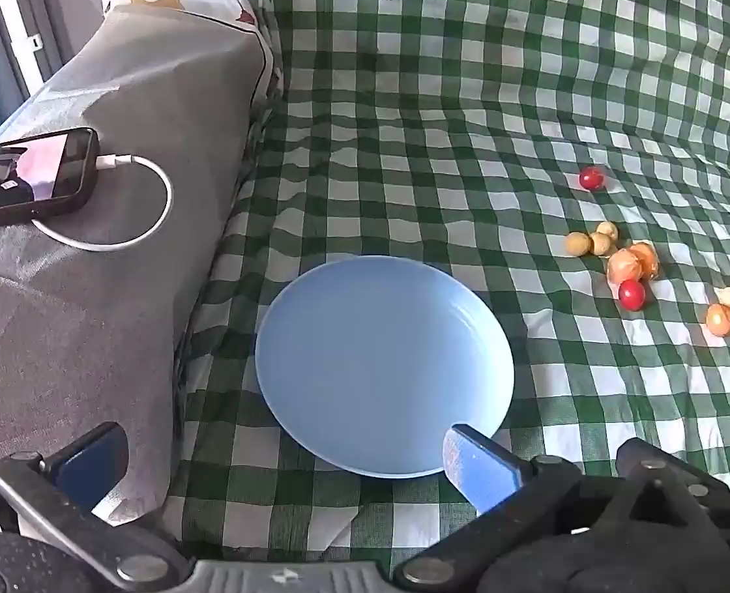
the surface at (319, 114) depth (from camera) (mm) = 605
depth margin the surface at (508, 167) over the surface at (4, 289) (mm) = 368
the surface at (444, 281) z distance from camera (mm) = 413
nearest pick (the surface at (578, 504), the surface at (397, 343)) = surface at (578, 504)
line length the surface at (508, 167) to the surface at (319, 114) (mm) = 252
d(the surface at (578, 504), the surface at (4, 289)) (mm) = 263
